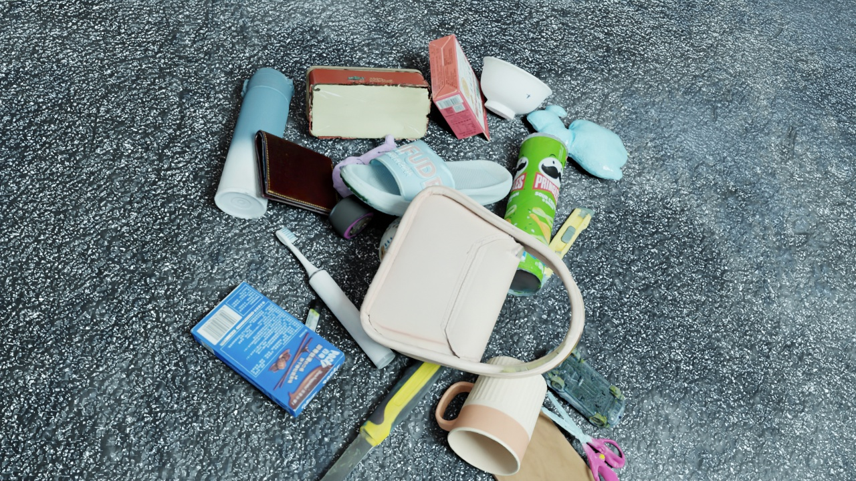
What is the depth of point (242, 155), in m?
0.79
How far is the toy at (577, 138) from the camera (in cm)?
95.1
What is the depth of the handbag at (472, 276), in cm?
68.8
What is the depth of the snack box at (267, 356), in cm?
70.0
